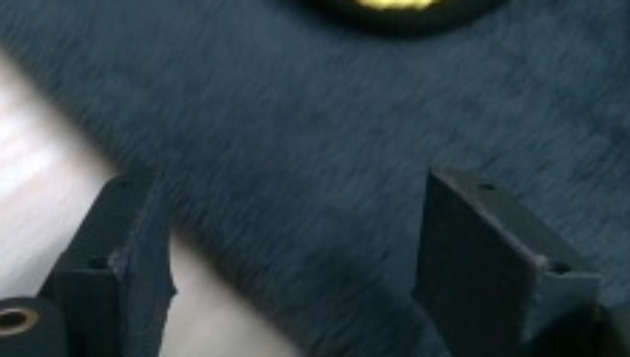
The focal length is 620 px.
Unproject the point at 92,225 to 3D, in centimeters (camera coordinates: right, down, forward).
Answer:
(-2.8, 0.6, 7.5)

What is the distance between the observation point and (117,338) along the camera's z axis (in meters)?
0.07

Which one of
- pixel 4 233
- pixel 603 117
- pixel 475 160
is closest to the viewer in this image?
pixel 4 233

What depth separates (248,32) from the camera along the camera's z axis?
149 mm

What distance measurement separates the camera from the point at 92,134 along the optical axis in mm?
120

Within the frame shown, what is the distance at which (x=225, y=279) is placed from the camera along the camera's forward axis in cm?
11.4

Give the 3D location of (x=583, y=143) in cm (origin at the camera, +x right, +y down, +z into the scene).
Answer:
(6.5, -0.9, 16.0)

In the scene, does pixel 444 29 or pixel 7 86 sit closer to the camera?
pixel 7 86

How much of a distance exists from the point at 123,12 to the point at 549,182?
10.5 centimetres

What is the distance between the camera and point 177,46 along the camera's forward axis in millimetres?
137

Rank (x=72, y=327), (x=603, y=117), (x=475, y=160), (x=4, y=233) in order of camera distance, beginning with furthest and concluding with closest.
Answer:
(x=603, y=117), (x=475, y=160), (x=4, y=233), (x=72, y=327)

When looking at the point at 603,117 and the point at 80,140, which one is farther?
the point at 603,117

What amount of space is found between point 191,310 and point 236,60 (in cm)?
5.8

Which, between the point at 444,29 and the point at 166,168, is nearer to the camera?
the point at 166,168

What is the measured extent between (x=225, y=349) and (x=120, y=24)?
7.6cm

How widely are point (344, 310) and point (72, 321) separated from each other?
0.05 meters

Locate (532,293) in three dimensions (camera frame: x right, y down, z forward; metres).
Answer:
(0.024, 0.013, 0.072)

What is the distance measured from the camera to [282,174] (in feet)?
0.40

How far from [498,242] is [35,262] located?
82 mm

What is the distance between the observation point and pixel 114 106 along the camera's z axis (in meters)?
0.12

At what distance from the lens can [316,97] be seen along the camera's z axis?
0.14 metres

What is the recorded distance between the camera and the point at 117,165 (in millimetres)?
114
